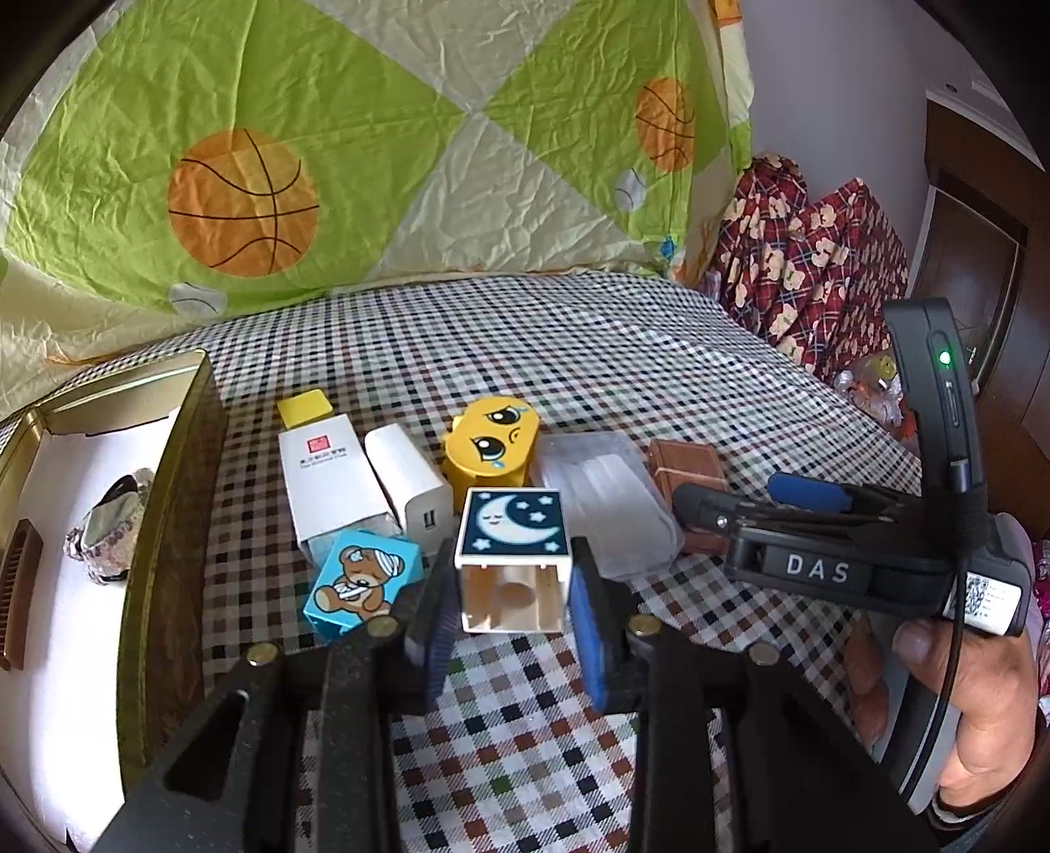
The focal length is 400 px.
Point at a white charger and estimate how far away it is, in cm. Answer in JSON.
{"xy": [410, 486], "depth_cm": 15.0}
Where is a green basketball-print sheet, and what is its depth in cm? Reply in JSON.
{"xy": [328, 151], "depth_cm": 26.8}
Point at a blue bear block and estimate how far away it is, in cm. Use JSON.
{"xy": [361, 584], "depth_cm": 12.1}
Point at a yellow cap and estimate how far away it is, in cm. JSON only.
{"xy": [305, 410], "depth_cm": 19.9}
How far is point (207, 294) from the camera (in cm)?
29.6
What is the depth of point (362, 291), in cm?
40.2
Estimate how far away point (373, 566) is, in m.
0.127
